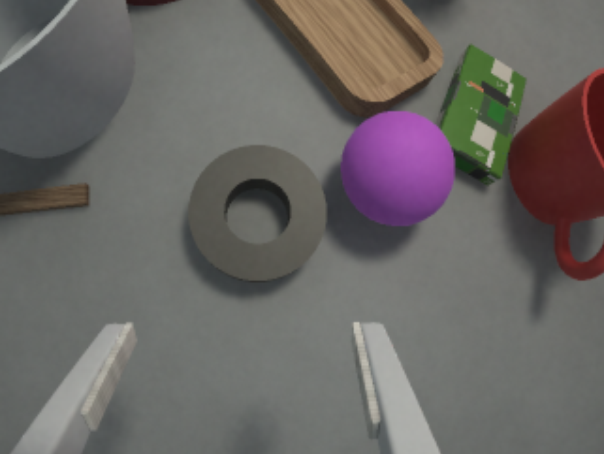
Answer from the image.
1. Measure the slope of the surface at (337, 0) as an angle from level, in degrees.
roughly 0 degrees
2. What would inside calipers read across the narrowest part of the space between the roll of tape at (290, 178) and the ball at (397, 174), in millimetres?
roughly 10 millimetres
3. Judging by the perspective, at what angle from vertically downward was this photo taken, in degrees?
roughly 12 degrees
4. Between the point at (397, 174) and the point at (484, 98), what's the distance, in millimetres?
roughly 103 millimetres
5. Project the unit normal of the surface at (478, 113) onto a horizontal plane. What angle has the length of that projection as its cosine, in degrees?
roughly 90 degrees
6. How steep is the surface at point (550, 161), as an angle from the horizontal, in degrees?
roughly 88 degrees
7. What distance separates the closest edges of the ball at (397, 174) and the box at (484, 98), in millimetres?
roughly 9 millimetres
